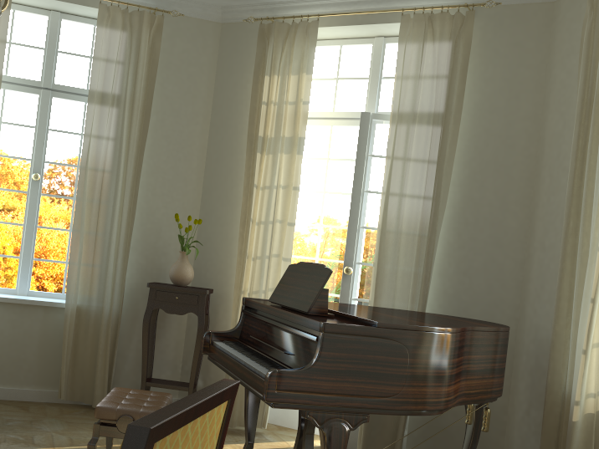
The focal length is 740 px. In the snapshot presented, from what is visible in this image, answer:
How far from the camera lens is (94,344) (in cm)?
614

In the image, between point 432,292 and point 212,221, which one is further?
point 212,221

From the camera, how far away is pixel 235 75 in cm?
659

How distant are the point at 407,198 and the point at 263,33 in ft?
6.32

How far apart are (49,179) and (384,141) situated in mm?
2944

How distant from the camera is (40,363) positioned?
20.1 ft

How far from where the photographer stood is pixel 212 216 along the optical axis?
655cm

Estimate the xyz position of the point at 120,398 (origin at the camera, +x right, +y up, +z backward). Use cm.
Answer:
(-100, -97, -404)

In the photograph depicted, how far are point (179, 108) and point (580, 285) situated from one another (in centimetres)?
366

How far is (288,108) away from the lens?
241 inches

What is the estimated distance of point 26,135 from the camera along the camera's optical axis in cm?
643

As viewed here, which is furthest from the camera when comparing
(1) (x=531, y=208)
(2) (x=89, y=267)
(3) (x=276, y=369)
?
(2) (x=89, y=267)

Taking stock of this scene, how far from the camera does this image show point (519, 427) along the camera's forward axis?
204 inches

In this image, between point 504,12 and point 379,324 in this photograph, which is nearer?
point 379,324

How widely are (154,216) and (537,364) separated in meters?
3.36

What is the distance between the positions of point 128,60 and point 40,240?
1.76 m

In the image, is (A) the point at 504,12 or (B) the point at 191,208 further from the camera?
(B) the point at 191,208

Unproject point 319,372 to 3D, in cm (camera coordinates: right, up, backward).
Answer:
(9, -71, -355)

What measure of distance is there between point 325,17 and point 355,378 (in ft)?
11.9

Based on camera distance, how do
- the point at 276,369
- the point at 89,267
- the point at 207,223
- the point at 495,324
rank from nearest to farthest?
the point at 276,369
the point at 495,324
the point at 89,267
the point at 207,223

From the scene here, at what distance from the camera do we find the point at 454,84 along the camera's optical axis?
5.52m

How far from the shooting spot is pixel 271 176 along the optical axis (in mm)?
6128

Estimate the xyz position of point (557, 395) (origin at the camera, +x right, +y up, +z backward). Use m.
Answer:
(1.57, -1.04, -4.60)
